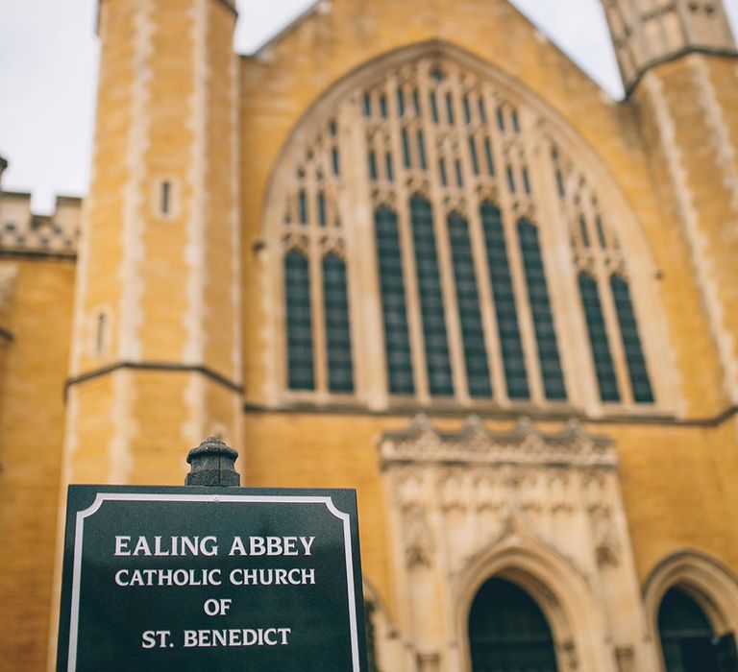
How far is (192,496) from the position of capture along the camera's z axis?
280cm

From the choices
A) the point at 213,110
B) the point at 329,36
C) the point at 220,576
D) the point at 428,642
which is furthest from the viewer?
the point at 329,36

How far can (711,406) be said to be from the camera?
46.3 ft

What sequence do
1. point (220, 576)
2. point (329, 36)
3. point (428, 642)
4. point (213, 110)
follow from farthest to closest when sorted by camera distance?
point (329, 36)
point (213, 110)
point (428, 642)
point (220, 576)

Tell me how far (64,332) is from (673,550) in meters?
8.93

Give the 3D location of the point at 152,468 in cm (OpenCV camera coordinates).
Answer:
(-245, 151, 1064)

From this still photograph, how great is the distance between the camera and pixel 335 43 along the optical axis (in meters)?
15.9

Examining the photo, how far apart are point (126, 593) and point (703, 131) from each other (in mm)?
14904

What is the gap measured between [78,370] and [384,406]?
4128 millimetres

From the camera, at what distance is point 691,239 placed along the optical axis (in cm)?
1509

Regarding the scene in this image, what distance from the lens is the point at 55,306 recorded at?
13086mm

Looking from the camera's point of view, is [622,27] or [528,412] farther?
[622,27]

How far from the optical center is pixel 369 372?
13367 mm

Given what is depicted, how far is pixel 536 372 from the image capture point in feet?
46.2

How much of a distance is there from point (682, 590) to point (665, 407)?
8.90 feet

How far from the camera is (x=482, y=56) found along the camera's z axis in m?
16.6

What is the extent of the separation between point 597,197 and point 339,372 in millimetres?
5851

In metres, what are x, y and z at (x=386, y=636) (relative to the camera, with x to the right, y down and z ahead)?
(0.22, 3.64, 11.38)

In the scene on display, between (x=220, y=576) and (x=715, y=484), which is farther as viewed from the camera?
(x=715, y=484)

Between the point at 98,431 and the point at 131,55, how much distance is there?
5.77m

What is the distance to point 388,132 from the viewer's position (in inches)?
617

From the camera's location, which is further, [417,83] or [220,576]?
[417,83]

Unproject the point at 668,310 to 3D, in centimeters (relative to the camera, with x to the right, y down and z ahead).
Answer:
(480, -41, 1506)
